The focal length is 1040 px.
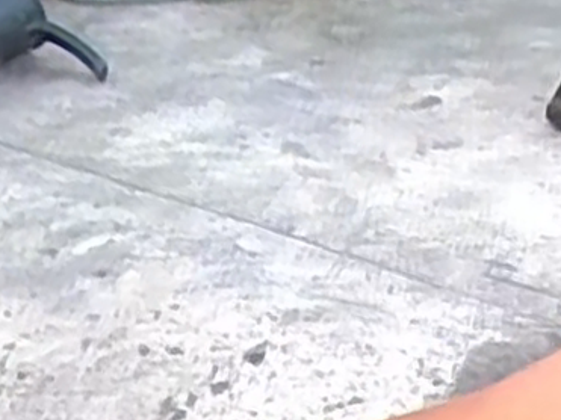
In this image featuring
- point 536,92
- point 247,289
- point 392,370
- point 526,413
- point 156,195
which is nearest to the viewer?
point 526,413

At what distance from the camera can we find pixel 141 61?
1394 millimetres

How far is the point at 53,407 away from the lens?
85.2 centimetres

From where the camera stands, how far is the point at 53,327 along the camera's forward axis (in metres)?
0.94

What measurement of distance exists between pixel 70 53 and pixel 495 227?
623 mm

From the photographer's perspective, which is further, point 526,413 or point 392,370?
point 392,370

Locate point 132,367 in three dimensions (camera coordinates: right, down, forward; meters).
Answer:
(-0.125, 0.133, 0.886)

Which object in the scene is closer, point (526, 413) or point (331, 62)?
point (526, 413)

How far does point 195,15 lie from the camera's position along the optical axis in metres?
1.49

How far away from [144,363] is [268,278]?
0.492ft

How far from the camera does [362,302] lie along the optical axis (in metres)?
0.93

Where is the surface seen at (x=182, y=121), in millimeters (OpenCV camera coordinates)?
(-116, -105, 1244)

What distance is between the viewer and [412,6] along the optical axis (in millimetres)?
1492

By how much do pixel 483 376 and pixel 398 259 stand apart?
0.562ft

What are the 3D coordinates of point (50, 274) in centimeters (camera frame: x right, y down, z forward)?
(-21.9, 6.2, 101.3)

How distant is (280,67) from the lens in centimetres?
134.4

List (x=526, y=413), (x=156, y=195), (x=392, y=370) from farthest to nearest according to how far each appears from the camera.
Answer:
1. (x=156, y=195)
2. (x=392, y=370)
3. (x=526, y=413)

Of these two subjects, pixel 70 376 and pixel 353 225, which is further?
pixel 353 225

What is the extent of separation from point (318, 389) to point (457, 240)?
0.24m

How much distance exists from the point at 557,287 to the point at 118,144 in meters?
0.54

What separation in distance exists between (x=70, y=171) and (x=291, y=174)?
24.7cm

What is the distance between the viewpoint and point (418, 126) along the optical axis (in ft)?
3.93

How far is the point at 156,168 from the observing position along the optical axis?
3.796 ft
